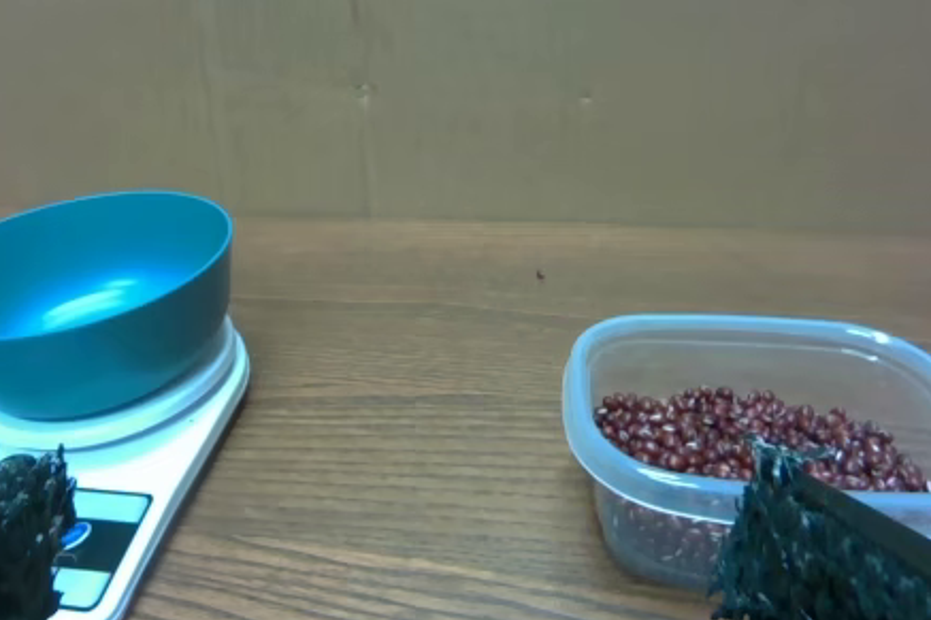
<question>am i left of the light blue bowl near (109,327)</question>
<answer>no</answer>
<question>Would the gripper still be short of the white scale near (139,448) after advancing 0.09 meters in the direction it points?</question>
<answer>yes</answer>
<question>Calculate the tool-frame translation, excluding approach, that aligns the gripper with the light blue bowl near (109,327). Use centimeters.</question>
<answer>The in-plane displacement from the gripper axis to the light blue bowl near (109,327) amounts to 13.5 centimeters left and 9.2 centimeters down.</answer>
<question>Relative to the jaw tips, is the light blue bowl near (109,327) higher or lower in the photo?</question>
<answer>In the photo, the light blue bowl near (109,327) appears higher than the jaw tips.</answer>
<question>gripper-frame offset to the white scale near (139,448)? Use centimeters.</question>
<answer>In the gripper frame, the offset from the fingertips to the white scale near (139,448) is 13.6 centimeters left, 16.5 centimeters down and 19.6 centimeters forward.</answer>
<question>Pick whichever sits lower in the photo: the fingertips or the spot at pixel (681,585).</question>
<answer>In the photo, the spot at pixel (681,585) appears lower than the fingertips.</answer>
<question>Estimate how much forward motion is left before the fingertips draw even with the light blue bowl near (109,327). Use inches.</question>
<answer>Around 7.5 inches to go.</answer>
